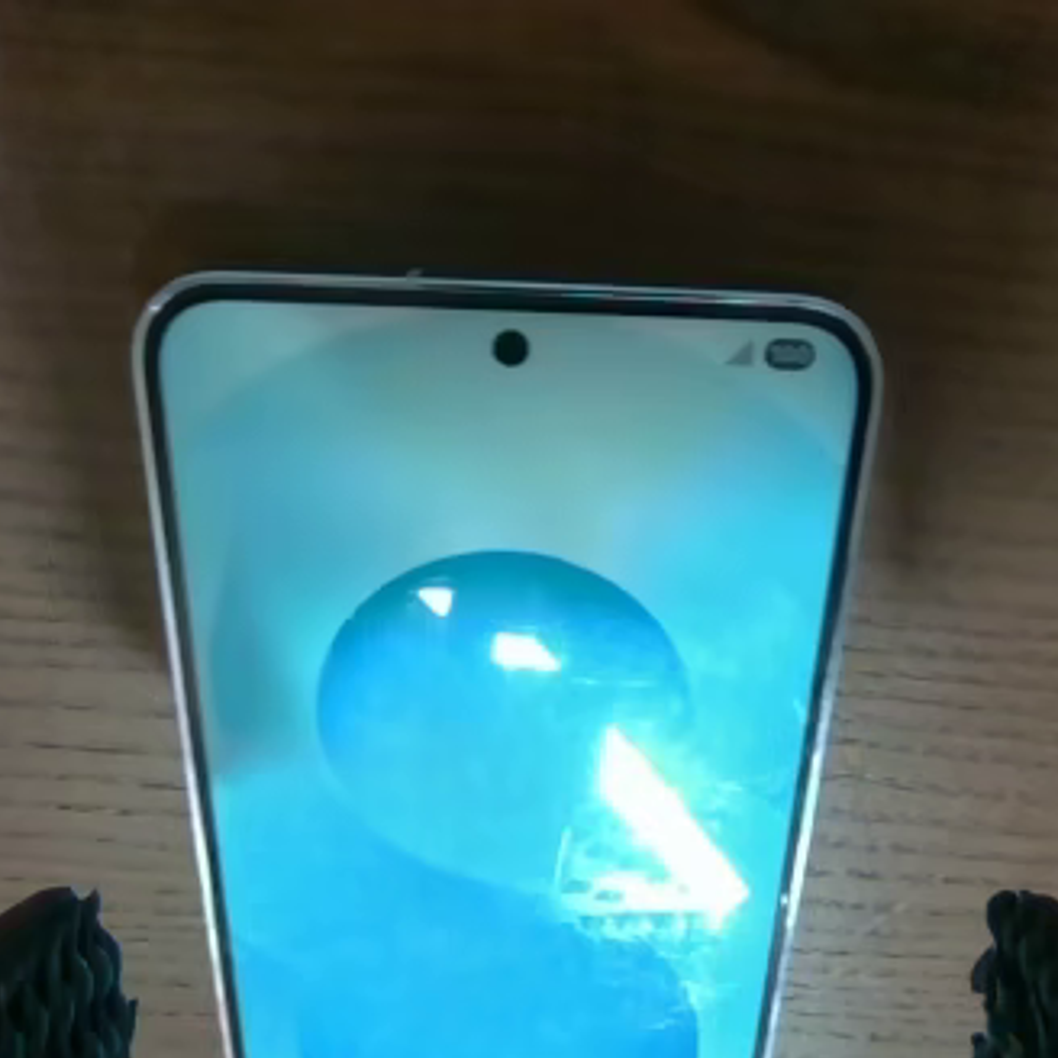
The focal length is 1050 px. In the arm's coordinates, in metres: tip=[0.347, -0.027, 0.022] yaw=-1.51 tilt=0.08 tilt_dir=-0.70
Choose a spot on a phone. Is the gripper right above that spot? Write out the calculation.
Phone: pixel (537, 966)
Spot straight below the gripper: (549, 803)
Error right in the image ≈ -0.001 m
Error up in the image ≈ -0.024 m
Image right, in the arm's axes = (cos(yaw), sin(yaw)) = (cos(-1.51), sin(-1.51)) = (0.061, -0.998)
Image up, in the arm's axes = (-sin(yaw), cos(yaw)) = (0.998, 0.061)
Move = error right * image right + error up * image up = -0.001 * (0.061, -0.998) + (-0.024) * (0.998, 0.061) = (-0.024, 0.000) m
Target = tip + move = (0.347, -0.027) + (-0.024, 0.000) = (0.323, -0.027) m
Length of the move = sqrt((-0.024)^2 + 0.000^2) = 0.024 m
Lined up (within 0.02 m)? 0.024 >= 0.02, so no
